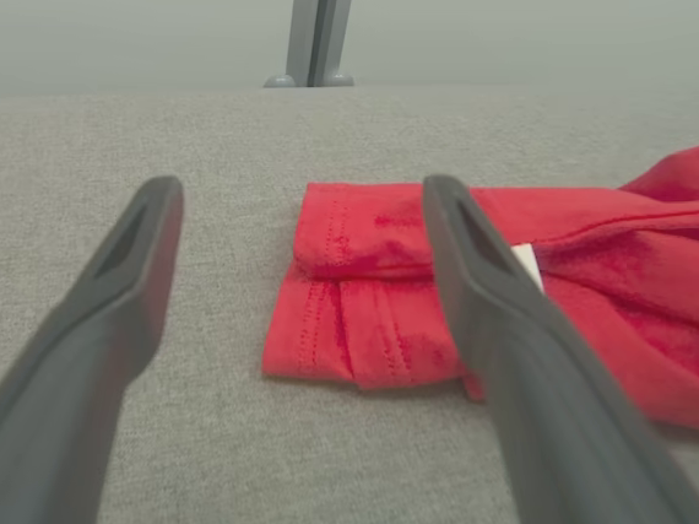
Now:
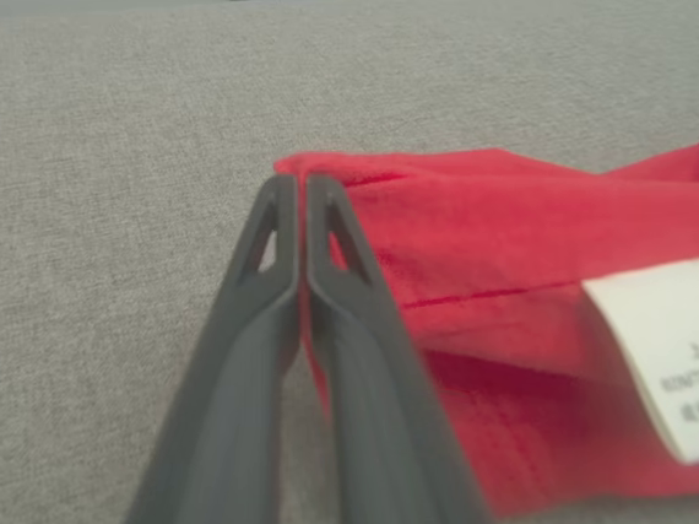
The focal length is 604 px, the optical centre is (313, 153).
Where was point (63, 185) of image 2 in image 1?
[98, 196]
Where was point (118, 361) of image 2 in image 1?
hidden
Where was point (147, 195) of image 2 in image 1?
hidden
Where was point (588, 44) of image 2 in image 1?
[535, 125]
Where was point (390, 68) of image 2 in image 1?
[360, 135]
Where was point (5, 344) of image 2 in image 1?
[46, 283]
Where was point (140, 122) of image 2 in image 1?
[160, 161]
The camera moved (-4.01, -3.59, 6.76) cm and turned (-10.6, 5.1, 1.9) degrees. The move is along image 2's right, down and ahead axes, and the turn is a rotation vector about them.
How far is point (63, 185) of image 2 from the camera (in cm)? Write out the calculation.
Match in image 1: (98, 196)
Lens distortion: small
With the camera's turn undone = (98, 196) rotated by (10.6, -5.1, -1.9) degrees = (34, 92)
Disparity in y = 92 − 185 = -93 px
Pixels from centre = 92 − 153 = -61 px
Depth = (focal length × move down − pixels from centre × move ahead) ÷ disparity = (604 × (-3.59) − (-61) × 6.76) ÷ (-93) = (-2168.36 − (-412.36)) ÷ (-93) = -1756 ÷ (-93) = 18.9 cm
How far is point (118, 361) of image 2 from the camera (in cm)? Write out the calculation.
Match in image 1: hidden, so can't triangulate
Depth by eye ≈ 14.6 cm
